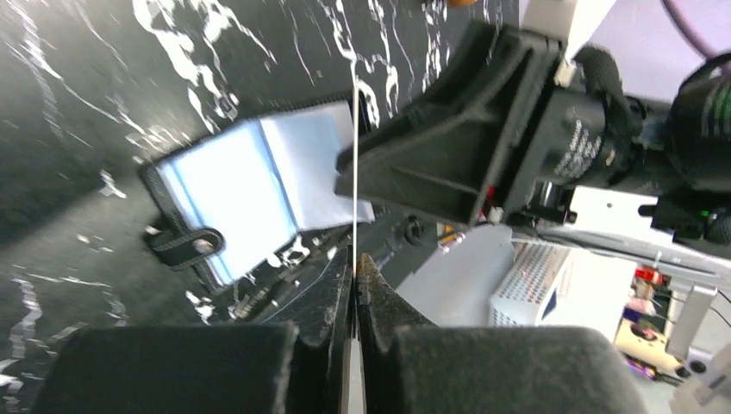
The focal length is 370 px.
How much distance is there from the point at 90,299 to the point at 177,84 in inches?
5.22

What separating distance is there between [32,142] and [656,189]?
33.2 cm

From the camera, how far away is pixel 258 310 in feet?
1.00

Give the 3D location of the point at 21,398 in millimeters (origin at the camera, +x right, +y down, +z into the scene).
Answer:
(-177, 98, 194)

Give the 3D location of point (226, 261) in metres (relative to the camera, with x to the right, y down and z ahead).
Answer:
(-0.090, 0.035, 0.253)

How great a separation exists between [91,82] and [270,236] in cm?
14.5

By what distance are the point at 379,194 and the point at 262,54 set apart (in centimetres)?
13.2

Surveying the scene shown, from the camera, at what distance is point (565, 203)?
0.39 m

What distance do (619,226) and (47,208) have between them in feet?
1.57

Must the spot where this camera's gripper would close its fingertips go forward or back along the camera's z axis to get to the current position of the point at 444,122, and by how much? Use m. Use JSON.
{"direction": "forward", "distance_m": 0.038}

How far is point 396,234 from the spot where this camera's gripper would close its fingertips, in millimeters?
296

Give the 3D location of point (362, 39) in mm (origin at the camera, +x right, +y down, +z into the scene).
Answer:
(3, -150, 324)

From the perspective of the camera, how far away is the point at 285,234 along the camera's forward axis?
29.4 centimetres

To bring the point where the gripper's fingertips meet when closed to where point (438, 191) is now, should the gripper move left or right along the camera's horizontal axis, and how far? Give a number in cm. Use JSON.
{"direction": "right", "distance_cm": 4.8}

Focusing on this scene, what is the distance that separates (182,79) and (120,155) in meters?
0.06

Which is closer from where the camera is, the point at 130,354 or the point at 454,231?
the point at 130,354

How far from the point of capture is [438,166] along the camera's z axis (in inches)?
7.99

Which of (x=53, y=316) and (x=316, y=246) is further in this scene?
(x=316, y=246)

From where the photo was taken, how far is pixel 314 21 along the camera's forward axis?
281mm

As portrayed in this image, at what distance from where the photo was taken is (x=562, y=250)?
0.82 metres

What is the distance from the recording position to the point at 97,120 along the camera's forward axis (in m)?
0.19

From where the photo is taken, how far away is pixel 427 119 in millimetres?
219

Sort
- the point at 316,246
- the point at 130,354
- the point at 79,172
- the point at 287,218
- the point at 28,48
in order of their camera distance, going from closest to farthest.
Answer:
the point at 130,354 → the point at 28,48 → the point at 79,172 → the point at 287,218 → the point at 316,246

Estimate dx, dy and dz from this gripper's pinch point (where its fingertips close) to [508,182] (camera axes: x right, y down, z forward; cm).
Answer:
(8.3, -3.3, 5.2)

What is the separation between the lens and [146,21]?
0.20m

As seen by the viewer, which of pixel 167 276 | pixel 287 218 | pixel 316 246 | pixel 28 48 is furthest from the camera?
pixel 316 246
